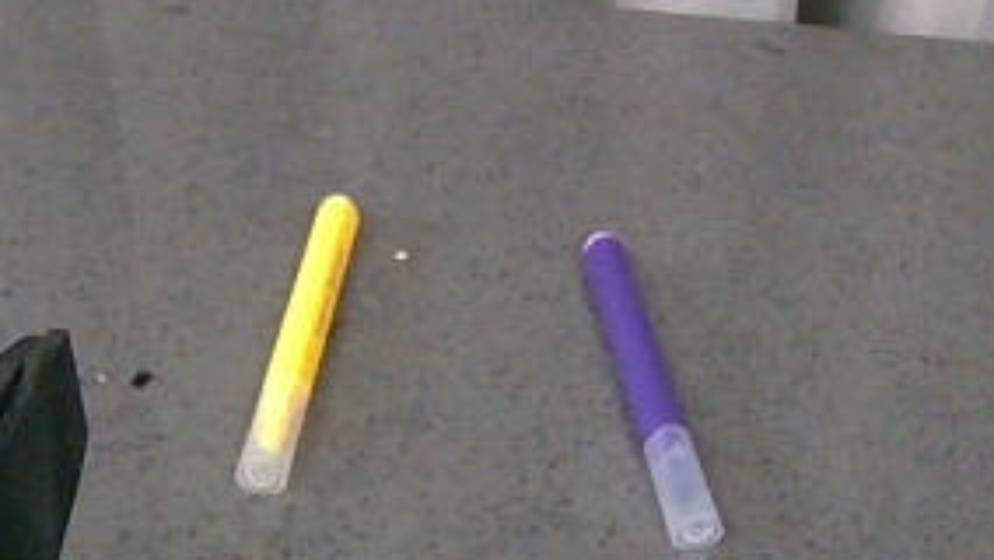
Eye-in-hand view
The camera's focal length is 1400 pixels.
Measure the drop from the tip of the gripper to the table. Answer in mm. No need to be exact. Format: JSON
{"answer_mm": 244}
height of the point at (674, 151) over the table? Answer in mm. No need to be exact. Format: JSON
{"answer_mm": 0}
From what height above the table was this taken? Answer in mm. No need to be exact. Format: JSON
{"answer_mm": 314}
